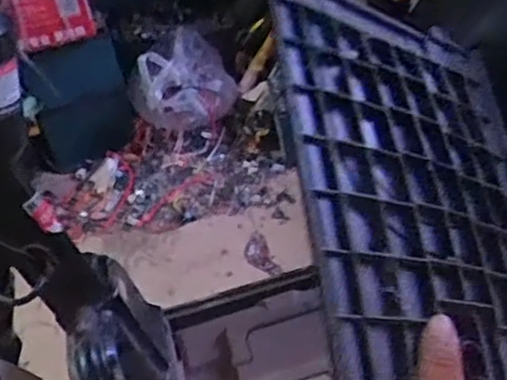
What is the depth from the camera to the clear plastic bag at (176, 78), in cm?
160.2
